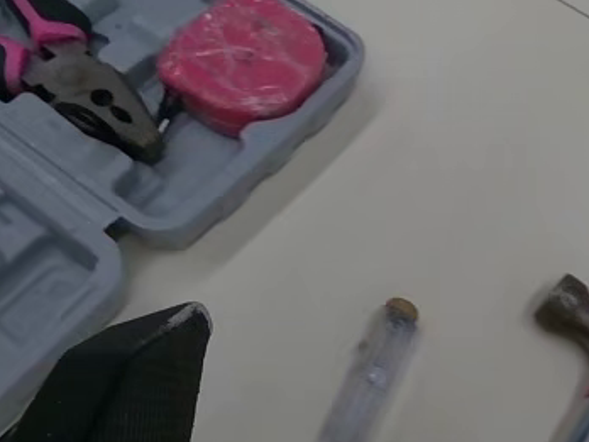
point (300, 356) depth from viewpoint	22 cm
lens-to-point (97, 283) distance	21 cm
nearest to cam (point (288, 107)|point (341, 380))	point (341, 380)
point (246, 27) or point (420, 327) farther away	point (246, 27)
distance from camera to point (319, 241)	24 cm
true distance point (246, 27) to point (97, 283)	12 cm
